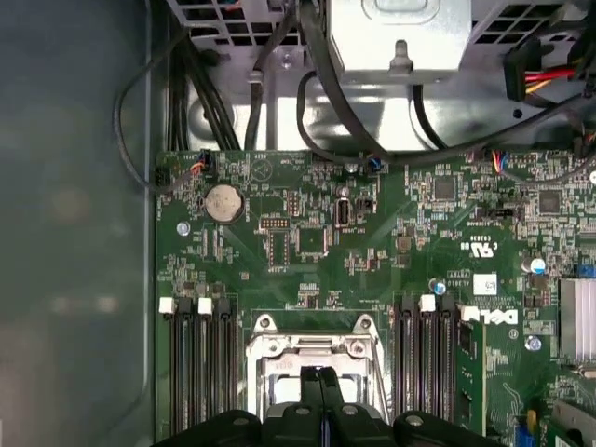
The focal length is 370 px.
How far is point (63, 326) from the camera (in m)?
0.13
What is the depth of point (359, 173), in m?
0.21
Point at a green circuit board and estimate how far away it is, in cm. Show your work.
Position in the image: (318, 244)
Endpoints: (155, 294), (559, 300)
Size in the image = √((559 − 155)² + (300 − 294)²) = 404 px
True size ≈ 22.6 cm
Depth = focal length × true size / size in the image = 370 × 22.6 / 404 = 20.7 cm
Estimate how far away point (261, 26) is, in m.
0.19
